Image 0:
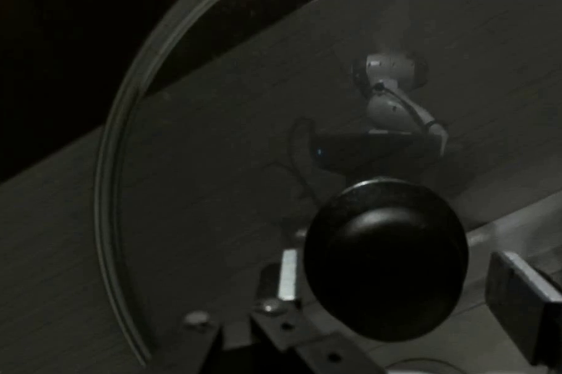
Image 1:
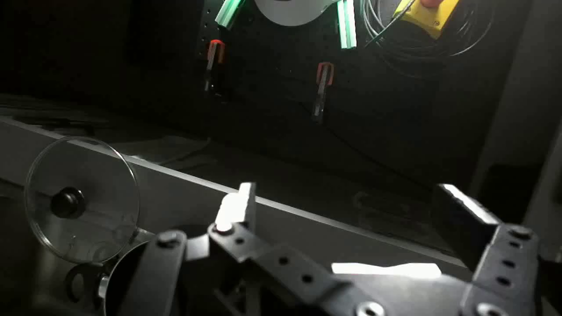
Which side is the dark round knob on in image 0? right
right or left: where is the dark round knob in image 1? left
